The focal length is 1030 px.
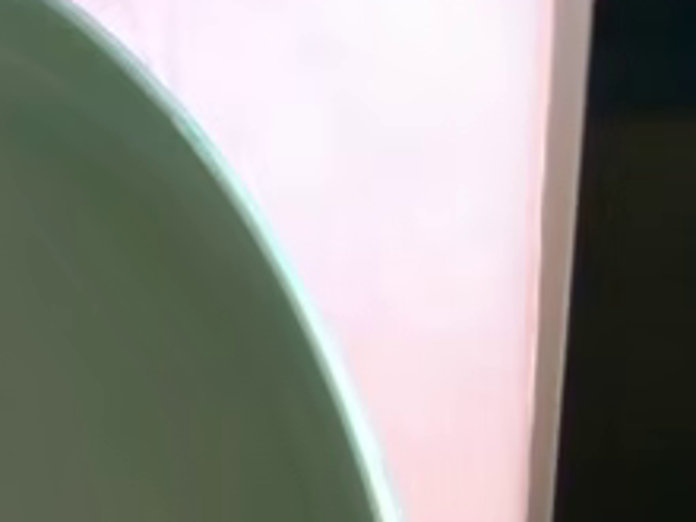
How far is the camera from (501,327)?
0.653m

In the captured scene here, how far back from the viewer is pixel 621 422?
3.709ft

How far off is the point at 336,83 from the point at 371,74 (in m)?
0.019

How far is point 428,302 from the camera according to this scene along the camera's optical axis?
63.9 cm

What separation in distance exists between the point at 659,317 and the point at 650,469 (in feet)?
0.702

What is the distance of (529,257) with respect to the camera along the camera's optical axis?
620mm

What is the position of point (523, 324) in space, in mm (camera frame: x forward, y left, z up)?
(651, -113, -41)

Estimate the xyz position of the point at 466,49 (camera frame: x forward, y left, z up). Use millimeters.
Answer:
(538, -62, 108)

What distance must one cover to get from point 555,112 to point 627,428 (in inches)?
25.72

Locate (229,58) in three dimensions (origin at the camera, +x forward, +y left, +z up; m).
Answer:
(0.536, 0.059, 0.101)

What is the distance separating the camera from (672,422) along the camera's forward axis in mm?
1131

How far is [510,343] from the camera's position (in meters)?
0.661

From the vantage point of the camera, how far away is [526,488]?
757 mm

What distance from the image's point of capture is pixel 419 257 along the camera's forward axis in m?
0.618

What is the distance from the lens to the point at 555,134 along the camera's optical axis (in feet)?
1.919

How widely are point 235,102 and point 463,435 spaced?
0.296 metres
